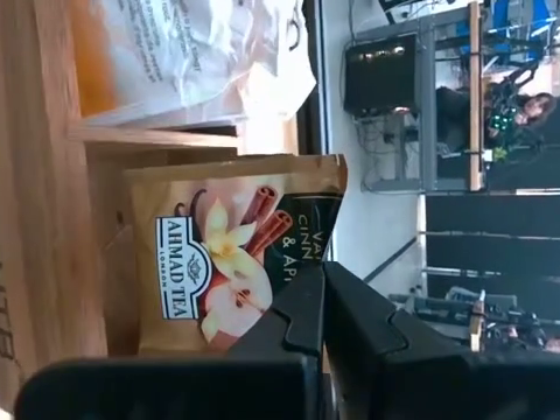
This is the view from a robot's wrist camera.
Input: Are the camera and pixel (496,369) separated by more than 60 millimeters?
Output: no
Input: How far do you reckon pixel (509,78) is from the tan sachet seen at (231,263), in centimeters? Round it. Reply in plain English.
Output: Straight-line distance, pixel (509,78) to the tan sachet seen at (231,263): 333 centimeters.
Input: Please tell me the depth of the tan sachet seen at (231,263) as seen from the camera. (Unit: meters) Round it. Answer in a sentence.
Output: Looking through the camera, the tan sachet seen at (231,263) is about 0.12 meters away.
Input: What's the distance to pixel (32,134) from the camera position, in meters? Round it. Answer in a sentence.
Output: The estimated depth of pixel (32,134) from the camera is 0.10 meters.
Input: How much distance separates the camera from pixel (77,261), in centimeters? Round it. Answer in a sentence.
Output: In this image, the depth of pixel (77,261) is roughly 10 centimeters.
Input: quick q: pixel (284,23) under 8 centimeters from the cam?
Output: no
